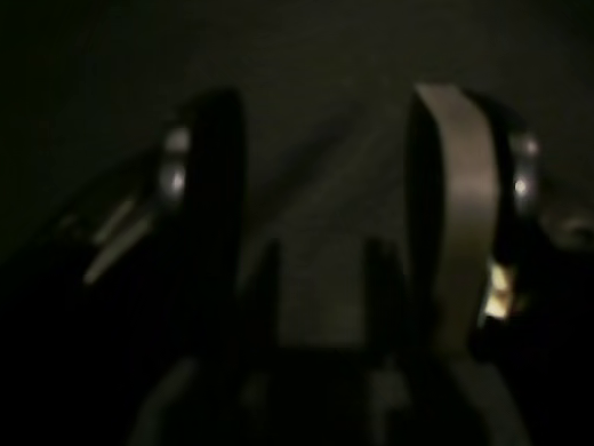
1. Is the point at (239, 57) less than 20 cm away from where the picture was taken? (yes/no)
no
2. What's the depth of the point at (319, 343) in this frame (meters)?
about 0.211 m
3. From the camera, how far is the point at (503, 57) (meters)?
about 0.228 m
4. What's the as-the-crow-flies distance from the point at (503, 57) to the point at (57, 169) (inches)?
about 7.3 in
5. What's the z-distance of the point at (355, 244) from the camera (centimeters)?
about 21.9 cm
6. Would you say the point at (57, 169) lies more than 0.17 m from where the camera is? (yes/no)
yes
